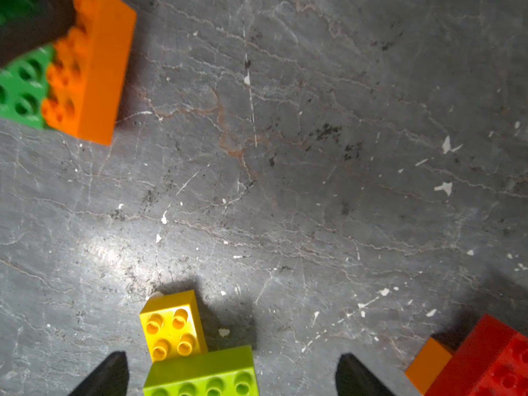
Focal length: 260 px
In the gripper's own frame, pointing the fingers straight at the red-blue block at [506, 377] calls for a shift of 15 cm to the right and 5 cm down.
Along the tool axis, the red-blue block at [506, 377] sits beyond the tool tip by 3 cm.
